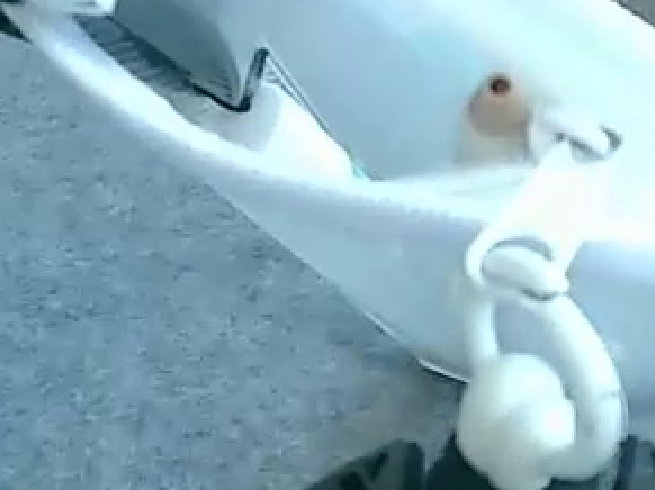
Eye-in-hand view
### Tell me the distance from the viewpoint to the spot at pixel column 163, row 378. Reply in plain English.
Close to 0.338 m.

### From where this photo was taken, how far away is the spot at pixel column 88, row 259? Reply in plain English.
0.400 m or so.

### what depth is the spot at pixel column 271, row 358 at
Reply in plain English.
Approximately 0.339 m.

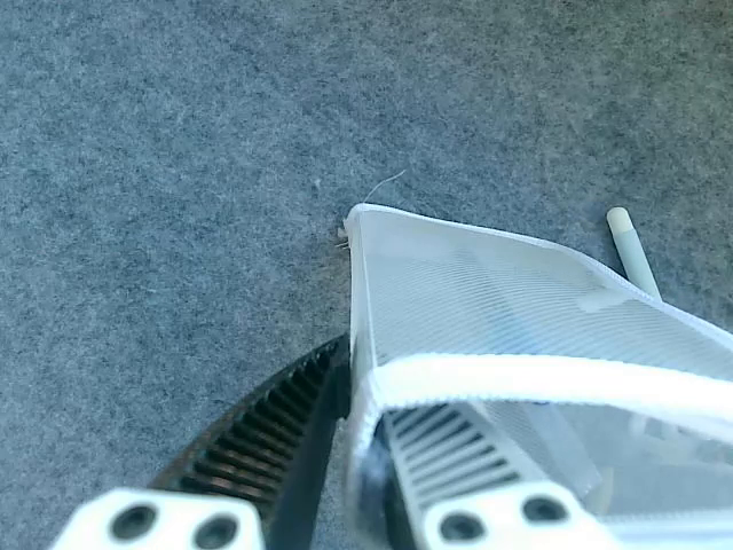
### Tell me the distance from the viewpoint to the spot at pixel column 431, row 202. Reply in plain English.
Close to 0.295 m.

### From where this photo was taken, how far away is the spot at pixel column 228, row 372? Reply in plain English.
0.281 m or so.

### what depth is the spot at pixel column 391, row 405 at
Reply in plain English.
Approximately 0.102 m.

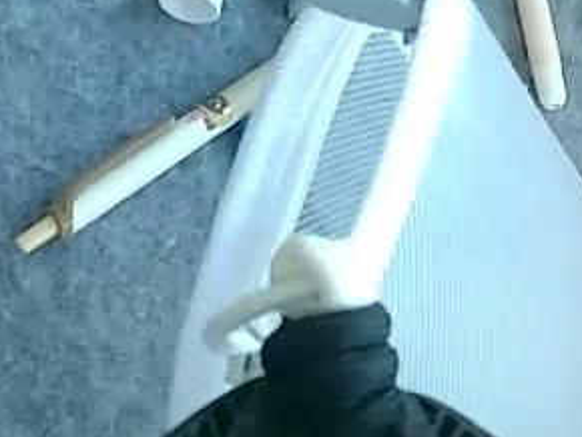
### Tell me the distance from the viewpoint to the spot at pixel column 570, row 57. Reply in plain English.
Close to 0.355 m.

### From where this photo was taken, how far away is the spot at pixel column 558, row 129? Reply in plain English.
0.343 m or so.

### what depth is the spot at pixel column 410, row 425 at
Reply in plain English.
Approximately 0.115 m.

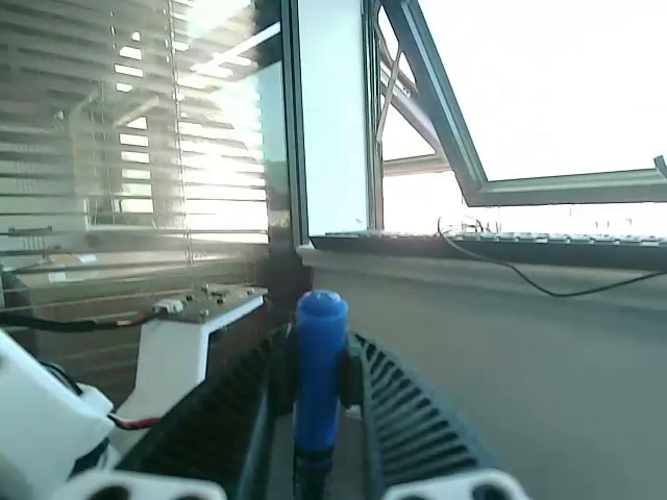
### Tell me the distance from the viewpoint to the sill near column 468, row 248. Reply in plain English.
Close to 0.476 m.

### From where this photo was taken, how far away is the spot at pixel column 124, row 303? Reply in plain English.
0.623 m or so.

### what depth is the spot at pixel column 590, row 422 at
Reply in plain English.
Approximately 0.449 m.

